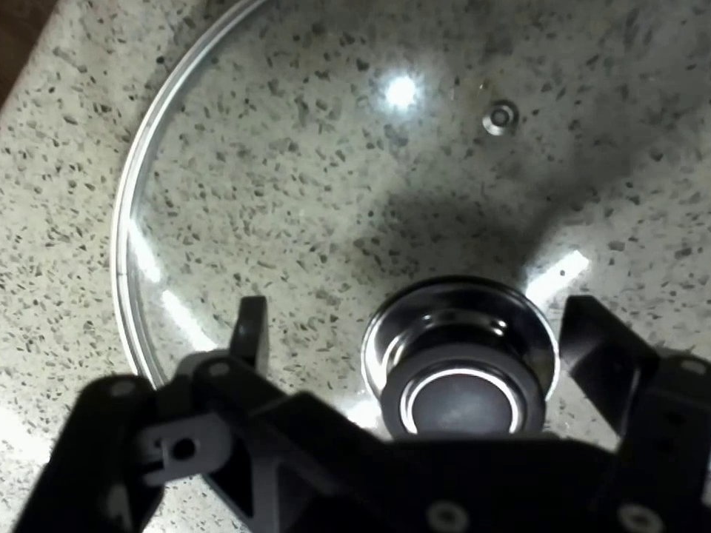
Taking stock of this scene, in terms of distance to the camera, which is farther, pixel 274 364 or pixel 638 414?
pixel 274 364

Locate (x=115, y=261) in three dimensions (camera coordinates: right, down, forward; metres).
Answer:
(-0.100, -0.002, 0.219)

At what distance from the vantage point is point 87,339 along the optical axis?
0.237m

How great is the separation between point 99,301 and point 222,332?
56 mm

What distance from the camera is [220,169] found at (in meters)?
0.199

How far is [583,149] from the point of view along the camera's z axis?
181 mm

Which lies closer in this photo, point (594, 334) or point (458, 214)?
point (594, 334)

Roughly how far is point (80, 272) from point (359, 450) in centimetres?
18.4

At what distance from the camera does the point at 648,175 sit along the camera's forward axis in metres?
0.181

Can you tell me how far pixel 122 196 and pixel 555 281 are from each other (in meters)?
0.166

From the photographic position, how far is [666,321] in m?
0.199

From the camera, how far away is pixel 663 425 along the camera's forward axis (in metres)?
0.096

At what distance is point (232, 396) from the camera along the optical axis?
0.105 meters

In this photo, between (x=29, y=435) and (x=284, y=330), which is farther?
(x=29, y=435)

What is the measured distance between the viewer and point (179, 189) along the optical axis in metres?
0.203

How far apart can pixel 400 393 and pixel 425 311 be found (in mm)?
29

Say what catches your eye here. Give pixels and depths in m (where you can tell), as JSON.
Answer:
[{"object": "speckled countertop", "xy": [10, 296], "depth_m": 0.233}, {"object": "round glass lid", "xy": [321, 185]}, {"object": "dark knob", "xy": [461, 400], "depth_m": 0.158}]

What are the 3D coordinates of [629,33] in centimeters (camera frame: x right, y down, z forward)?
(8.0, -6.9, 16.7)
